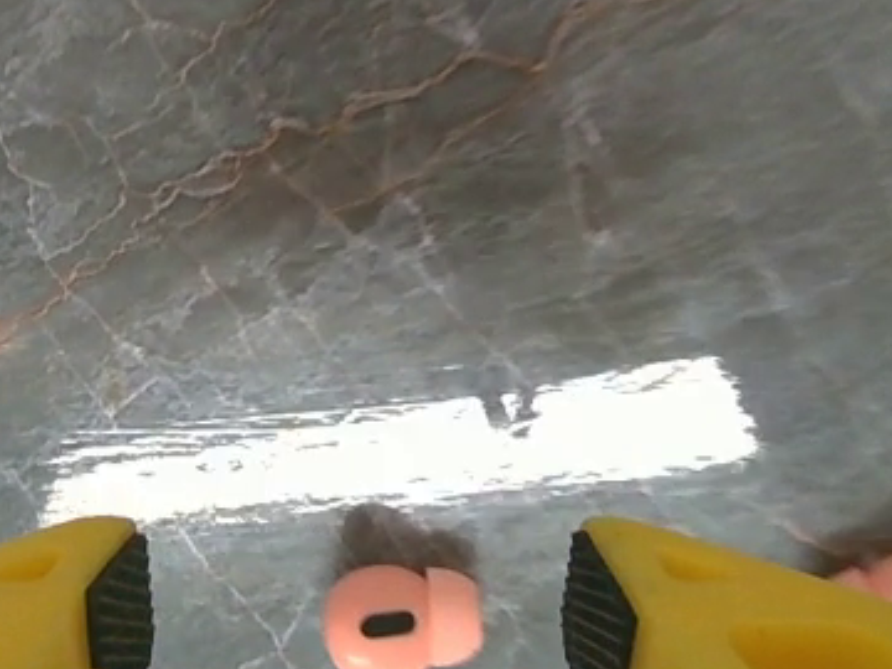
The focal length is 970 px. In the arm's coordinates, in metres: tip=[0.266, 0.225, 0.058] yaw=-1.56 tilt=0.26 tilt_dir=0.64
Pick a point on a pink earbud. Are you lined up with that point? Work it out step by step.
Pink earbud: pixel (397, 625)
Where the gripper would land: (402, 389)
Error right in the picture ≈ 0.001 m
Error up in the picture ≈ -0.028 m
Picture right, in the arm's axes = (cos(yaw), sin(yaw)) = (cos(-1.56), sin(-1.56)) = (0.011, -1.000)
Picture up, in the arm's axes = (-sin(yaw), cos(yaw)) = (1.000, 0.011)
Move = error right × picture right + error up × picture up = 0.001 × (0.011, -1.000) + (-0.028) × (1.000, 0.011) = (-0.028, -0.001) m
New position = tip + move = (0.266, 0.225) + (-0.028, -0.001) = (0.238, 0.224) m
Distance to move = √((-0.028)² + (-0.001)²) = 0.028 m
Lined up (within 0.02 m)? 0.028 ≥ 0.02, so no
